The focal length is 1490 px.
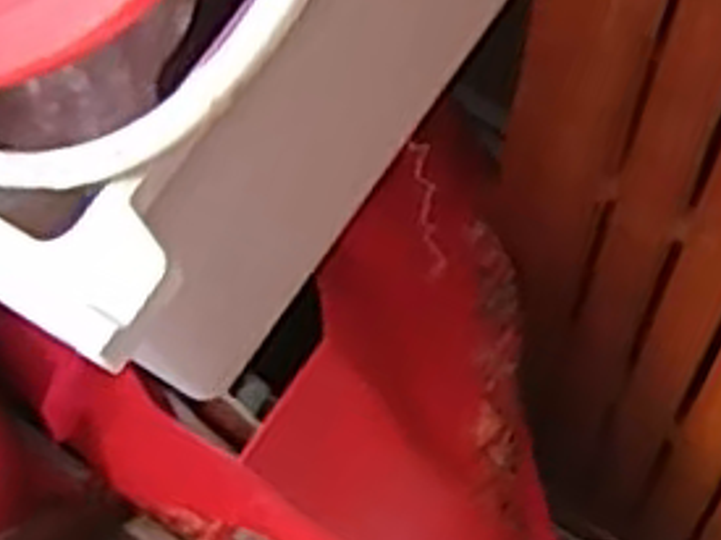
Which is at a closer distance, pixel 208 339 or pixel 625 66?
pixel 208 339

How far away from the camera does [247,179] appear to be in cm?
49.4

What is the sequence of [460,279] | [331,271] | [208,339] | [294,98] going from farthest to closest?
[460,279], [331,271], [208,339], [294,98]

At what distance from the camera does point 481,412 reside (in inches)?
28.47

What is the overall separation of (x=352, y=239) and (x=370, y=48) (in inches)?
5.09

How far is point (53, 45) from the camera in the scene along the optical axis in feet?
1.277

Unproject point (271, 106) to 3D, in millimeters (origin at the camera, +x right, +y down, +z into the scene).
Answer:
(-28, -51, 474)

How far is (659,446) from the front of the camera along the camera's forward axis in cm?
82.9

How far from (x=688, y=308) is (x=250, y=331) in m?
0.239

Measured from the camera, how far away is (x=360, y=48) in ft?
1.681

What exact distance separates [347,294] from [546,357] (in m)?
0.248

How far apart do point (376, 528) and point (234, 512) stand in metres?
0.104

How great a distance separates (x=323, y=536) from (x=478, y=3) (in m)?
0.250

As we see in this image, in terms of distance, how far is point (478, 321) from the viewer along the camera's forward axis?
744 mm

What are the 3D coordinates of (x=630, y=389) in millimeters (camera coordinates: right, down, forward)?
(145, 64, 800)

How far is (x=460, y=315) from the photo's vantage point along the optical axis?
0.730 metres

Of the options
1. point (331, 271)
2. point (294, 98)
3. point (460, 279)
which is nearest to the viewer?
point (294, 98)

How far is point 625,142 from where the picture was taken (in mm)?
660

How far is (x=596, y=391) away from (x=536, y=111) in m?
0.209

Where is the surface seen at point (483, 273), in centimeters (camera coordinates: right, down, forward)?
(6.2, 0.2, 75.8)

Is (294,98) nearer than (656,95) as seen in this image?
Yes

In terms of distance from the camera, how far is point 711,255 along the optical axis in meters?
0.670

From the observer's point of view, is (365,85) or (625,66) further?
(625,66)
